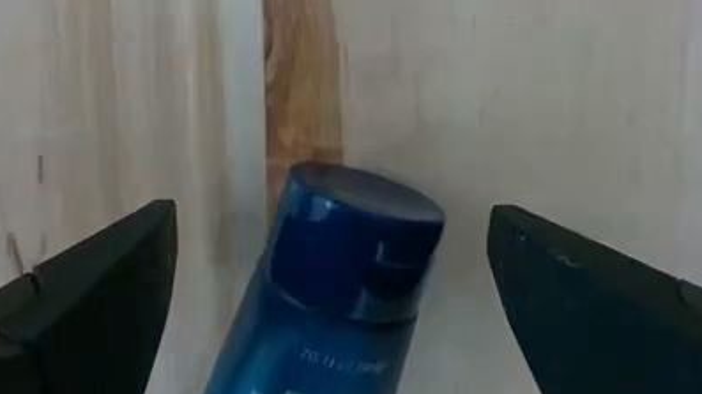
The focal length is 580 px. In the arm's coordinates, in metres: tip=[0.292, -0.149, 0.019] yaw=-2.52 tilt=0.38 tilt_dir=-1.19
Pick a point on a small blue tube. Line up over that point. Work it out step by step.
Small blue tube: at (322, 311)
Spot straight below the gripper: (334, 239)
Offset right in the picture ≈ -0.004 m
Offset up in the picture ≈ -0.011 m
Picture right, in the arm's axes = (cos(yaw), sin(yaw)) = (cos(-2.52), sin(-2.52)) = (-0.813, -0.582)
Picture up, in the arm's axes = (-sin(yaw), cos(yaw)) = (0.582, -0.813)
Move = offset right · picture right + offset up · picture up = -0.004 · (-0.813, -0.582) + (-0.011) · (0.582, -0.813) = (-0.003, 0.011) m
Target = tip + move = (0.292, -0.149) + (-0.003, 0.011) = (0.289, -0.138) m
Length of the move = √((-0.003)² + 0.011²) = 0.011 m
Lined up before the move (within 0.02 m)? 0.011 < 0.02, so yes
